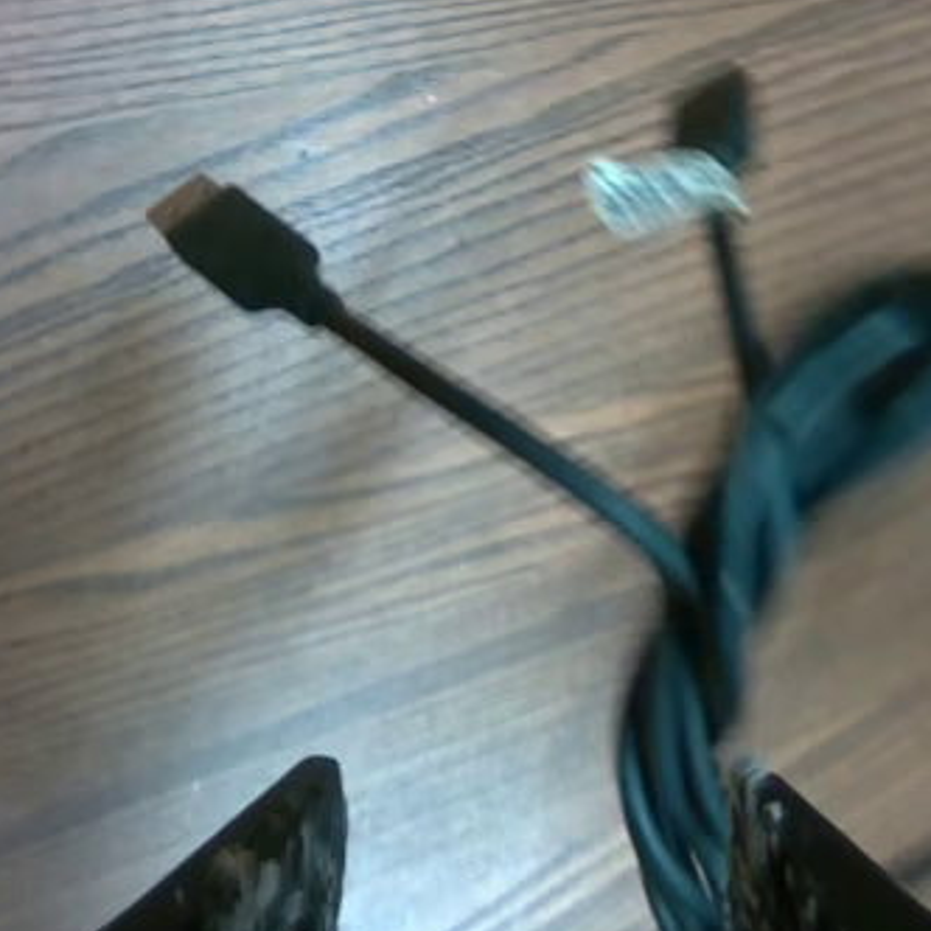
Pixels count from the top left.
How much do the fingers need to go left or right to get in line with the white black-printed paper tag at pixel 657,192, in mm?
Looks like 38 millimetres right.

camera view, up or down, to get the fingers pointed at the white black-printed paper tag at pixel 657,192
I'd say up.

